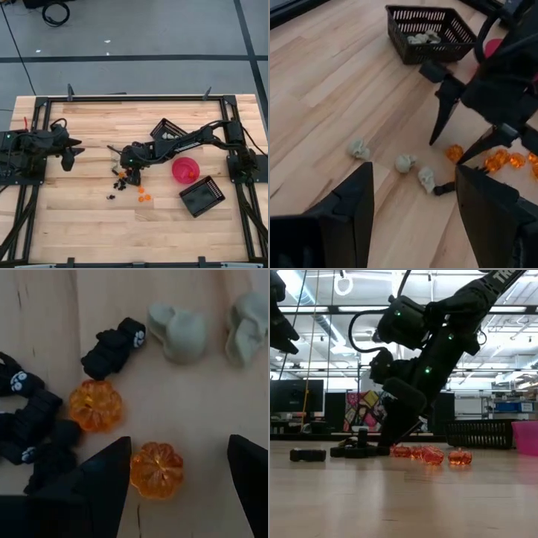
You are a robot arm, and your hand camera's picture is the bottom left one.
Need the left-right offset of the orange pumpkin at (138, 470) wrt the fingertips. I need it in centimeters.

left: 1.7 centimeters

